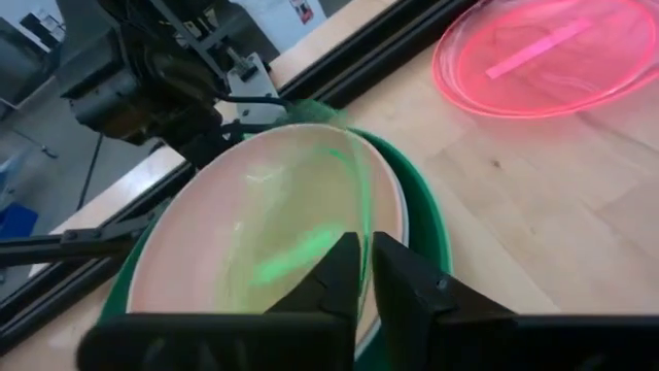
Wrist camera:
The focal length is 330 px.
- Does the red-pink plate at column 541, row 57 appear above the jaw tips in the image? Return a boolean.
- True.
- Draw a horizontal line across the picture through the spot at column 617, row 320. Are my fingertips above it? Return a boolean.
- True.
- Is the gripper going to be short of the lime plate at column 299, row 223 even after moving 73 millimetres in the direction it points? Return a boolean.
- True
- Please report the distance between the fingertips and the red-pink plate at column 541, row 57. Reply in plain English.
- 226 millimetres away.
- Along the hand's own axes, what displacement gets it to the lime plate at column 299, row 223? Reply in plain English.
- Go 34 millimetres to the left, 52 millimetres down and 120 millimetres forward.
